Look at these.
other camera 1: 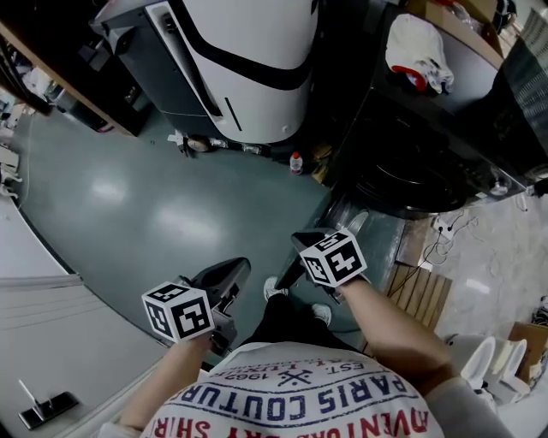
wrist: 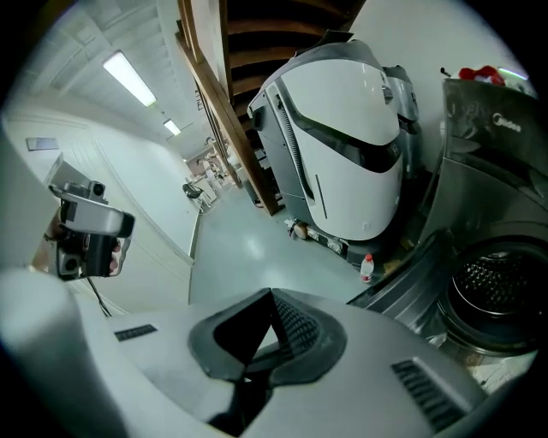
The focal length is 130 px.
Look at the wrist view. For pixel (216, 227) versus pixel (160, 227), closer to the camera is pixel (160, 227).
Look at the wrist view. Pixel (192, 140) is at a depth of 306 cm.
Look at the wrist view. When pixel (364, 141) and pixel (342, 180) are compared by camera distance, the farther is pixel (342, 180).
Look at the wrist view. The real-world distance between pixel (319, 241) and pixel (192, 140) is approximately 435 cm.
